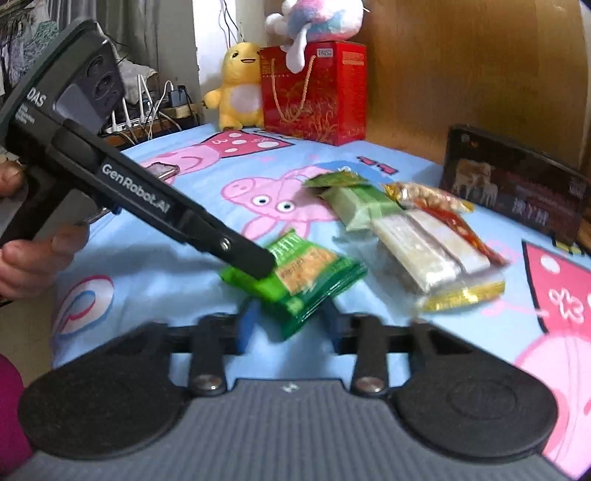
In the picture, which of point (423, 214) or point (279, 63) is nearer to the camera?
point (423, 214)

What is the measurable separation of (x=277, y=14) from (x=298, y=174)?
1.312 ft

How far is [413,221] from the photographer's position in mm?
192

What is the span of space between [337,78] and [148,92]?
642 millimetres

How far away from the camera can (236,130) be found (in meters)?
0.597

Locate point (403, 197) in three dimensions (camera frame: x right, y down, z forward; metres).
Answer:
(0.106, -0.036, 0.237)

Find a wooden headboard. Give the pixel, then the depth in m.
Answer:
[462,74], 0.329 m

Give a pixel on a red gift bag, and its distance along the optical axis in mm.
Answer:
(318, 93), 451 mm

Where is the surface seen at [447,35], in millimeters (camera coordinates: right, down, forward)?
(266, -334, 307)

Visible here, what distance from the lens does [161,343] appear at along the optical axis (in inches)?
2.89

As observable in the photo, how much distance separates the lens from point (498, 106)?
30.7 cm

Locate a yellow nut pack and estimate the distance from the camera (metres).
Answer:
(429, 196), 0.232 metres

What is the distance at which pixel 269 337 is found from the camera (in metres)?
0.149

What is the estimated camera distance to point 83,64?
0.328 feet

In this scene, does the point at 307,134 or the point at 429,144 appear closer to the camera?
the point at 429,144

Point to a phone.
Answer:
(163,170)

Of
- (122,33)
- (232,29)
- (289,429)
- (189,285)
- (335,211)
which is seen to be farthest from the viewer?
(122,33)

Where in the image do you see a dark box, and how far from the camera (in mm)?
(513, 189), 233 mm

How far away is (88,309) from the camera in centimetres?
16.8

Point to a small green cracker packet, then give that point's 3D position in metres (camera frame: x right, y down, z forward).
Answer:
(299, 281), at (0.006, 0.024, 0.145)

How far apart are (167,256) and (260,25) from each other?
2.394 ft

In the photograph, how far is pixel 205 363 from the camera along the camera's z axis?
64 mm

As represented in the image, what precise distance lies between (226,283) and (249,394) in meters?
0.138
